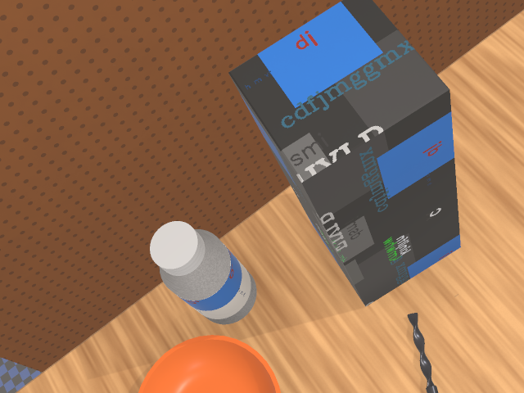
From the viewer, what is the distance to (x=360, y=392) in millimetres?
469

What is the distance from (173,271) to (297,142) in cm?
14.3

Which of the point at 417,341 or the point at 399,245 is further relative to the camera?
the point at 417,341

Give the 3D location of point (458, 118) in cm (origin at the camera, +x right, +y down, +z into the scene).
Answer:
(14.1, -5.6, 52.8)

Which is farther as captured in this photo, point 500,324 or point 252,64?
point 500,324

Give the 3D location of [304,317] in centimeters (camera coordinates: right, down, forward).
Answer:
(2.9, 8.2, 49.9)

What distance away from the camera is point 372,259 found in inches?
16.78

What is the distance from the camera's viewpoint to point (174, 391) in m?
0.50

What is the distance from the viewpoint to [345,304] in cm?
49.5

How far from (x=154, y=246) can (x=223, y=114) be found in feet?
1.66

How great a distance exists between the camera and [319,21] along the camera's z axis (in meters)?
0.34

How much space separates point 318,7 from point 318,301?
0.48m

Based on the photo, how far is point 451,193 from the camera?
407 mm

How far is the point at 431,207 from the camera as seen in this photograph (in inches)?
16.07

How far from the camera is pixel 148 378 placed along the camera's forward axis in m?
0.49

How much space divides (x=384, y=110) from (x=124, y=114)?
0.55 meters
